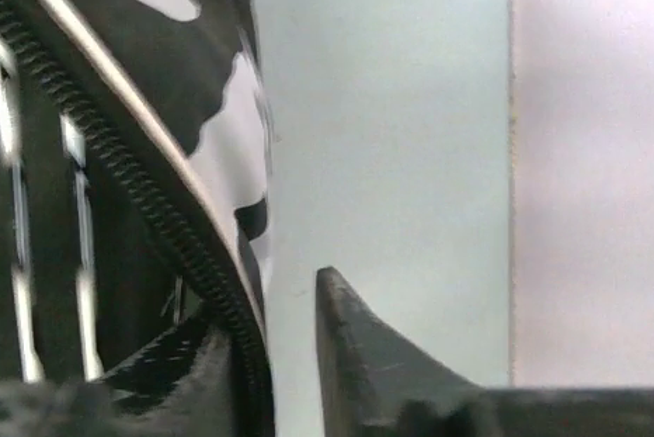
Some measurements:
[request] If someone denied that the zipper near <166, 196> is nearer the camera than the thin silver racket shaft near <21, 301>, would they be right or wrong?
[reply] wrong
[request] Numbering the items starting from the image's left edge, which gets number 1, the zipper near <166, 196> or the thin silver racket shaft near <21, 301>?
[reply] the thin silver racket shaft
[request] Nudge the thin silver racket shaft near <21, 301> a little leftward in the picture: are the zipper near <166, 196> and the thin silver racket shaft near <21, 301> then further apart or closer together?
[reply] further apart
[request] With depth measured from the camera, does `depth(the zipper near <166, 196>) > depth(the thin silver racket shaft near <21, 301>)` hold?
[reply] no
